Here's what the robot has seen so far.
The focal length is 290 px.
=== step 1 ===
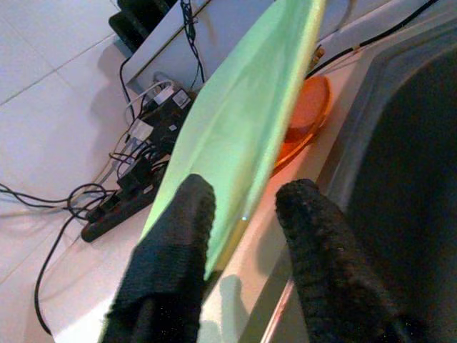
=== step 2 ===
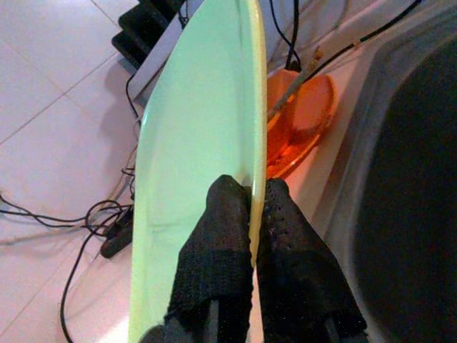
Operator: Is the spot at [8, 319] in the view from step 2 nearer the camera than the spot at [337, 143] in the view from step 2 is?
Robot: No.
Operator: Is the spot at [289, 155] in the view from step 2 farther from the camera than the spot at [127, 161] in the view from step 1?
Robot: No.
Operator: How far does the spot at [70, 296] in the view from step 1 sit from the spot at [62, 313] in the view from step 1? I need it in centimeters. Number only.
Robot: 3
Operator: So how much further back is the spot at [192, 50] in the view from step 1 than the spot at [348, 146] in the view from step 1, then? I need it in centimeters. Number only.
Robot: 31
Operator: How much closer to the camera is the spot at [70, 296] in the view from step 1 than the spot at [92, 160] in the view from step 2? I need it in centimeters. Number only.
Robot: 27
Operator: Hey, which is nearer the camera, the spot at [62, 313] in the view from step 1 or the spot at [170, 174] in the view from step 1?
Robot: spot at [170, 174] in the view from step 1
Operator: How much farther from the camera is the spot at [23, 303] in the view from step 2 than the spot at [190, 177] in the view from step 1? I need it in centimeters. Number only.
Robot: 50
